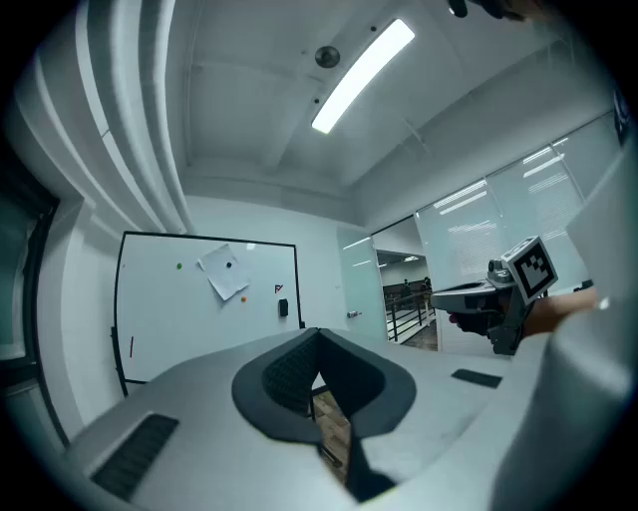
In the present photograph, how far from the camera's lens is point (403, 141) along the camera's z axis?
1.965 meters

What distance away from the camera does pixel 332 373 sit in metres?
0.083

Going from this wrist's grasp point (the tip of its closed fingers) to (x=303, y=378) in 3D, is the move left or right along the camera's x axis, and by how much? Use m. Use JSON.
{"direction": "left", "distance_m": 0.018}

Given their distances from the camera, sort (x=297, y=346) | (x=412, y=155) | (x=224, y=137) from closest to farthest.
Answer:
1. (x=297, y=346)
2. (x=224, y=137)
3. (x=412, y=155)

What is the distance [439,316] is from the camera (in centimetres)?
168.8

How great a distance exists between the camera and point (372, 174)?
8.900ft

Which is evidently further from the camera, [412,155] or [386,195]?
[386,195]

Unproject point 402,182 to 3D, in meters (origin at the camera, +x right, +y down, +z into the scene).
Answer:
(1.403, -1.241, 2.220)

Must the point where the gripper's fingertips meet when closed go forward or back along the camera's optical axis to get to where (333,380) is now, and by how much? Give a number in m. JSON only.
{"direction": "back", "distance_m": 0.028}

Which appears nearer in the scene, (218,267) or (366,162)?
(218,267)

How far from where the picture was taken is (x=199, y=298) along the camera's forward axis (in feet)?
2.370

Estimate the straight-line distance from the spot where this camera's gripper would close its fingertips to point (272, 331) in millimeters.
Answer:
960

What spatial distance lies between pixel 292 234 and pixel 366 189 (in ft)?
6.277

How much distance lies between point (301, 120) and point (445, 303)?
2394 millimetres

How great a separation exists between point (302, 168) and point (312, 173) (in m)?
0.255

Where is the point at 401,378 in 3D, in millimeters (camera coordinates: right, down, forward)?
(34, 51, 48)

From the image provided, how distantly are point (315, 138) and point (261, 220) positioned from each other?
146.2 cm

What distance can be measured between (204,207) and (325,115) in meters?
1.676

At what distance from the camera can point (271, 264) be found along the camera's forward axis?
1.020m

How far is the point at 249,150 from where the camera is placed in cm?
186.8

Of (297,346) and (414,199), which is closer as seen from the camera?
(297,346)

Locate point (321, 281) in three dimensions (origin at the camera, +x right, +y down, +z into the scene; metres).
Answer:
(0.030, 0.366, 2.046)

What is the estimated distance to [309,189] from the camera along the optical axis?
8.421ft

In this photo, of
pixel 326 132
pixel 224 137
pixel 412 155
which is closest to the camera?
pixel 326 132

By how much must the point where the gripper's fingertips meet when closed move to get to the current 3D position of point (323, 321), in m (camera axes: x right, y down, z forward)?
(0.047, 0.823, 1.776)

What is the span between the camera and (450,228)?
169.6cm

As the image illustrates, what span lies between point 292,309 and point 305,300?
0.853m
